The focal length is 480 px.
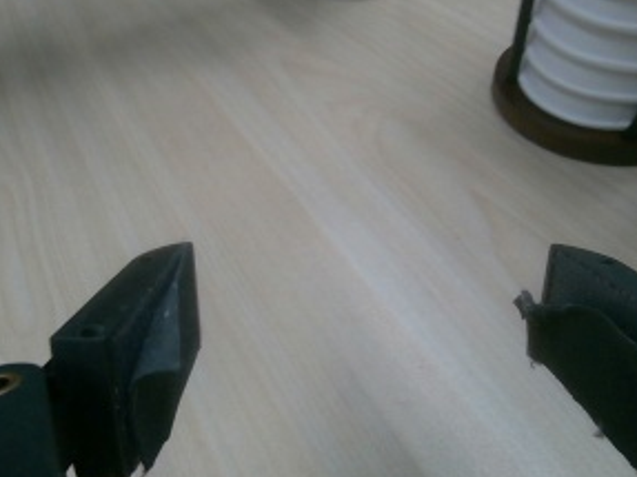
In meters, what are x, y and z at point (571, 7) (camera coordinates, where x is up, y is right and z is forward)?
(0.096, 0.105, 0.197)

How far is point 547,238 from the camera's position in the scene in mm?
206

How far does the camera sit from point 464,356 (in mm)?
176

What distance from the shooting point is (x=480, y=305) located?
0.618ft

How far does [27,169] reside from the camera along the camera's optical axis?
0.862 feet

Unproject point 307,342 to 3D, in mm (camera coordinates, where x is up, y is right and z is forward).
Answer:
(-40, -4, 185)

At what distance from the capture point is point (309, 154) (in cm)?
25.2

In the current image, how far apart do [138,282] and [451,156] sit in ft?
0.639

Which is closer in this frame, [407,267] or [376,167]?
[407,267]

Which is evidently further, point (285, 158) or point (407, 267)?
point (285, 158)

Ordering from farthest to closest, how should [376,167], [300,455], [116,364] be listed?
[376,167] > [300,455] > [116,364]

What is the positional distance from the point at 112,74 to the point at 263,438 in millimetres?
260

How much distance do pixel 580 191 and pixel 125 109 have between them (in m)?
0.253

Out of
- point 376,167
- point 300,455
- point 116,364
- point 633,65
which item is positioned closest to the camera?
point 116,364

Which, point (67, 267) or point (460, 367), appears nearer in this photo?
point (460, 367)

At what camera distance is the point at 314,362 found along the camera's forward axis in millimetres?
179

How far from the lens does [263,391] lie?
0.572 feet

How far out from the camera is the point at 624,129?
218mm

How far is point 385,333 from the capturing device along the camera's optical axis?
184 millimetres

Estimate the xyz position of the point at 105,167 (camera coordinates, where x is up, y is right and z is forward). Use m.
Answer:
(0.038, -0.114, 0.259)

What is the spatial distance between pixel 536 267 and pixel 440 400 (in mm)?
71

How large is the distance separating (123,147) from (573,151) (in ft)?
0.766

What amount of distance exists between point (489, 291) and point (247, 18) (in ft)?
0.872
